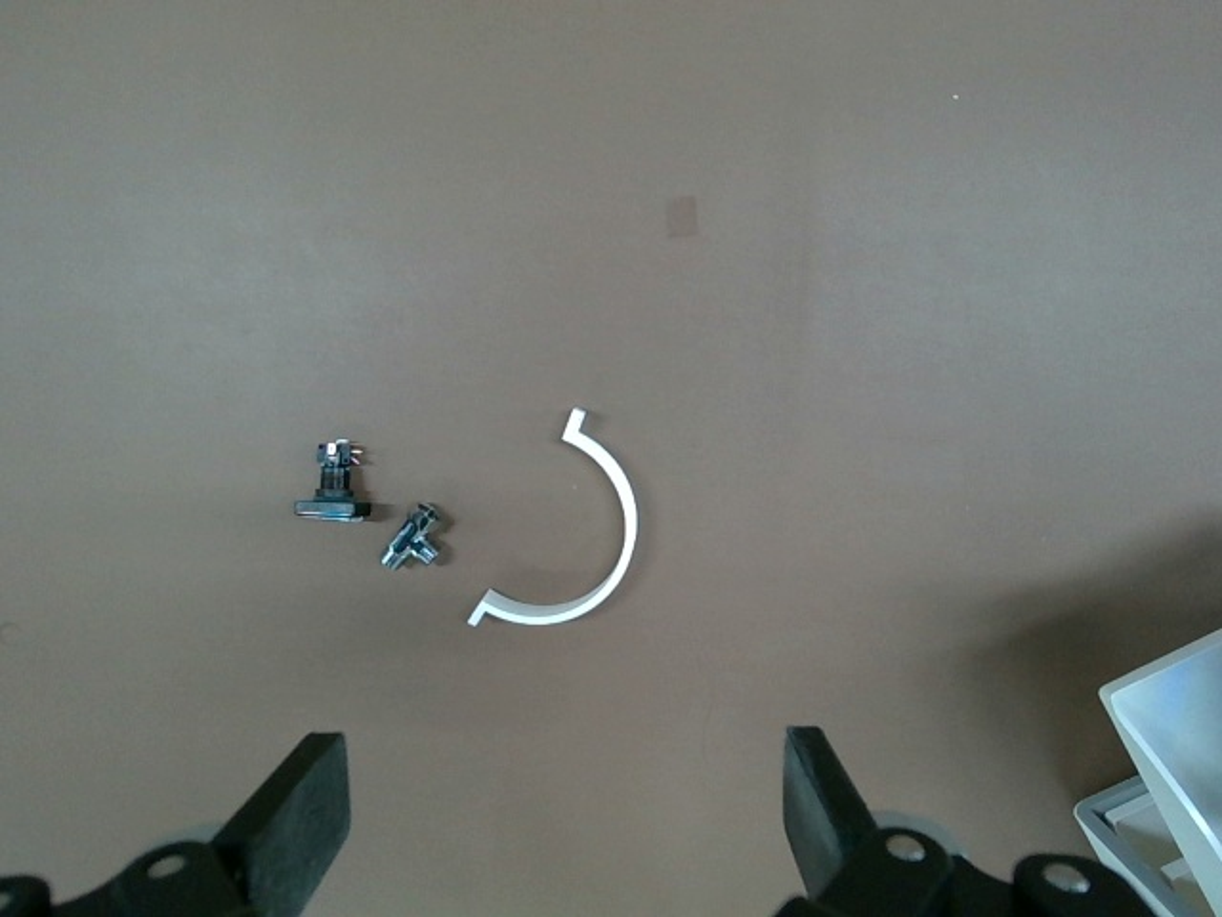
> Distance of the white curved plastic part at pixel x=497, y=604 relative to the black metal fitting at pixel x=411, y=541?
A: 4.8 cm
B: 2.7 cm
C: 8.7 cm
C: 8.7 cm
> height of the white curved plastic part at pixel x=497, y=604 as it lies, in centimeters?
1.9 cm
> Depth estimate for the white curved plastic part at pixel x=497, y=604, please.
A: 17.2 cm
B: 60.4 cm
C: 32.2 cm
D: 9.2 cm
B: 60.4 cm
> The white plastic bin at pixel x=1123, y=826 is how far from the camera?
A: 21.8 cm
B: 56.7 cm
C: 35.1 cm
B: 56.7 cm
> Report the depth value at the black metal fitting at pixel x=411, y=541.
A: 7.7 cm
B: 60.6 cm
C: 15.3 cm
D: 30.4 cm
B: 60.6 cm
